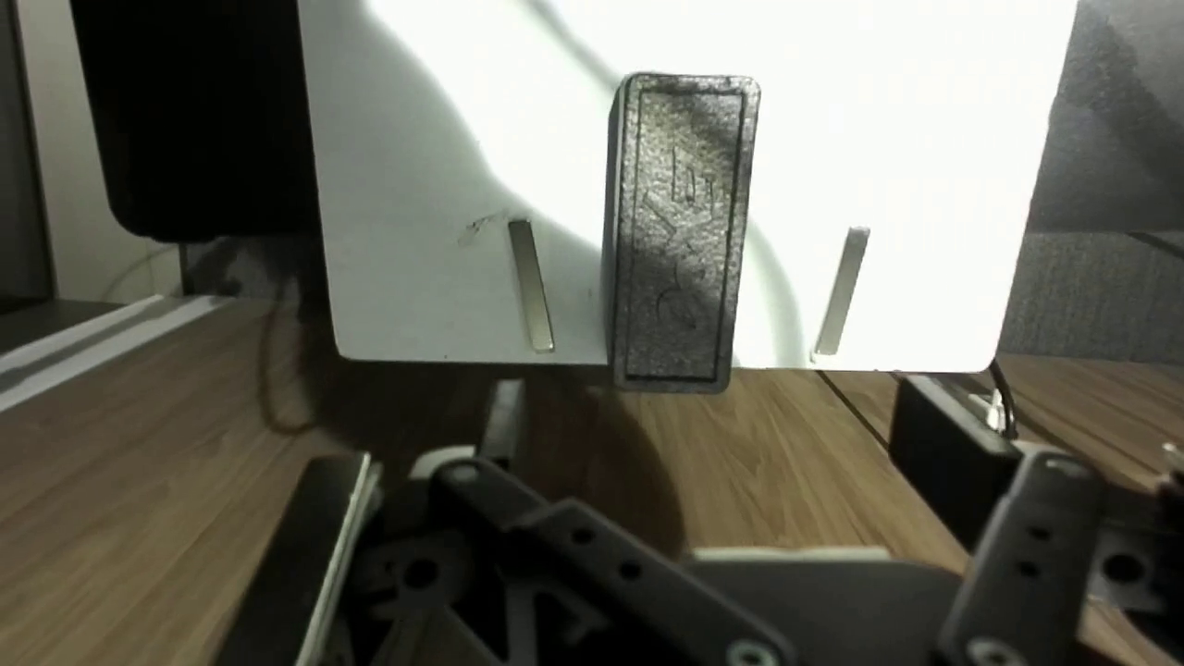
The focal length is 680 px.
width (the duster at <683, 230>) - 5.6 cm
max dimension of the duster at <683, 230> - 12.7 cm
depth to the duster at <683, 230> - 27.3 cm
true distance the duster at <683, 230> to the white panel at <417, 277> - 12.2 cm
